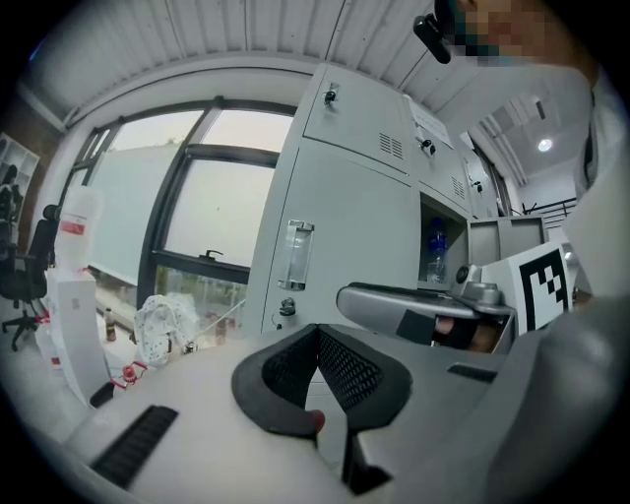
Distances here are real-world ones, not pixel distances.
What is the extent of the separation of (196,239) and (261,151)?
76.7cm

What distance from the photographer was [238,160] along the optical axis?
0.920 meters

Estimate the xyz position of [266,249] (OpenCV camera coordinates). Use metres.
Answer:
(-0.075, -0.002, 0.218)

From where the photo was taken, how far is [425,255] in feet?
1.531

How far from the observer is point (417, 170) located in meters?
0.311

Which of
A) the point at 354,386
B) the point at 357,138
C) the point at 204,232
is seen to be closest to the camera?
the point at 354,386

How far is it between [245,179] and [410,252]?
3.485 ft

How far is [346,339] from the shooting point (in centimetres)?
8.3

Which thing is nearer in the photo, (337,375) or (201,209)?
(337,375)

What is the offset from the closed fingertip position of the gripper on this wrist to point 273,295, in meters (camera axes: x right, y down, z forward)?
(-0.072, 0.014, 0.103)

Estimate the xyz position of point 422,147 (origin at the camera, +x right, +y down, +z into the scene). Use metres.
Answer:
(0.312, -0.303, 0.327)

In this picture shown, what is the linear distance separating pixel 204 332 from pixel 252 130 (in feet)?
5.294

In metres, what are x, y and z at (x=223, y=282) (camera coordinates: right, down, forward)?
(-0.616, 0.211, 0.895)

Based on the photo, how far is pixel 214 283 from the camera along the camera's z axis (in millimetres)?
884

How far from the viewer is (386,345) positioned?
2.87 inches

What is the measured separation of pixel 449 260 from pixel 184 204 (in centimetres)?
150.2

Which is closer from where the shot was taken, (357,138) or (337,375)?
(337,375)

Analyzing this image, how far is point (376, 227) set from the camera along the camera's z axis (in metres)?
0.262

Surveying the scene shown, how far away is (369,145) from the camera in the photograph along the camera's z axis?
0.285m

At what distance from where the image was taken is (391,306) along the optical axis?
91 mm

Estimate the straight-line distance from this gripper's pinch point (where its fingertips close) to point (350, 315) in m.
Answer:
0.020

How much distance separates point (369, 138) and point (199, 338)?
4.247ft

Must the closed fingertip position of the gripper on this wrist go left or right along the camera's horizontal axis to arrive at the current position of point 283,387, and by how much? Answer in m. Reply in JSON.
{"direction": "left", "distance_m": 0.026}

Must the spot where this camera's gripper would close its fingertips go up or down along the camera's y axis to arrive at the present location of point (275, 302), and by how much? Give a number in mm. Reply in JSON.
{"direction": "down", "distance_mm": 25}

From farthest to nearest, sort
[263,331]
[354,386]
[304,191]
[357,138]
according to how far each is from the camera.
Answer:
[357,138], [304,191], [263,331], [354,386]

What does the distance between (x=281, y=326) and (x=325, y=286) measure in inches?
3.60

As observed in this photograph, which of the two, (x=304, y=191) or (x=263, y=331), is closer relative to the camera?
(x=263, y=331)
